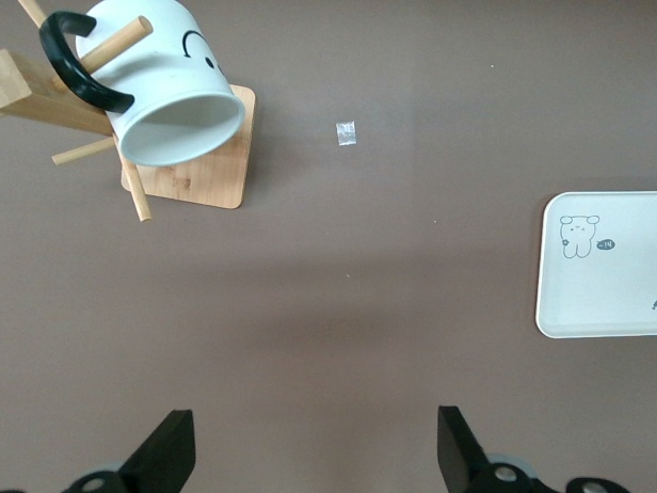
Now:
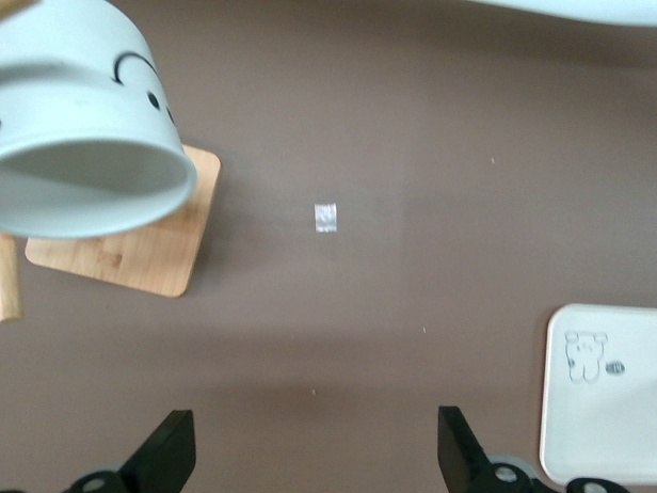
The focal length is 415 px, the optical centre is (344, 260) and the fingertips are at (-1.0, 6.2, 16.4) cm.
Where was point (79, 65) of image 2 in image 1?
[165, 51]
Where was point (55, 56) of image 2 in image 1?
[153, 50]
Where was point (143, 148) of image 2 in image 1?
[205, 96]
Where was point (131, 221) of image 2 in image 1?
[198, 150]
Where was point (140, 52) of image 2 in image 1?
[194, 29]
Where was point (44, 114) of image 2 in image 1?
[155, 89]
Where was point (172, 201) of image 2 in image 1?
[228, 132]
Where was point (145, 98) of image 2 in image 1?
[204, 62]
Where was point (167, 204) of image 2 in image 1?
[225, 135]
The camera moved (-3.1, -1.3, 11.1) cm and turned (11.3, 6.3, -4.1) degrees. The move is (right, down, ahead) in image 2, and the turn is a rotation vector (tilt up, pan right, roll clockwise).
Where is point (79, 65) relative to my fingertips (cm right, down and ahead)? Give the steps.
Match in image 1: (165, 51)
Lens distortion: small
Corrected for the turn = (165, 51) rotated by (-11.3, -6.3, 4.1) degrees = (137, 125)
Parallax in y = 125 - 65 = 60 px
Pixels from centre = 125 - 260 = -135 px
Depth = (focal length × move down - pixels from centre × move ahead) / parallax = (415 × (-1.3) - (-135) × 11.1) / 60 = (-539.5 - (-1498.5)) / 60 = 959 / 60 = 16.0 cm
Right of the camera ≈ -10.4 cm
Down from the camera ≈ -7.6 cm
From the fingertips = (right, down, depth) - fingertips = (-10.4, -7.6, 16.0) - (-1.0, 6.2, 16.4) = (-9.4, -13.8, -0.4) cm
Between the fingers? no
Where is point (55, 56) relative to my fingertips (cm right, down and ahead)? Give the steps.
Match in image 1: (153, 50)
Lens distortion: small
Corrected for the turn = (153, 50) rotated by (-11.3, -6.3, 4.1) degrees = (125, 122)
Parallax in x = 125 - 55 = 70 px
Pixels from centre = 125 - 344 = -219 px
Depth = (focal length × move right - pixels from centre × move ahead) / parallax = (415 × (-3.1) - (-219) × 11.1) / 70 = (-1286.5 - (-2430.9)) / 70 = 1144.4 / 70 = 16.3 cm
Right of the camera ≈ -11.5 cm
Down from the camera ≈ -8.1 cm
From the fingertips = (right, down, depth) - fingertips = (-11.5, -8.1, 16.3) - (-1.0, 6.2, 16.4) = (-10.5, -14.3, -0.1) cm
Between the fingers? no
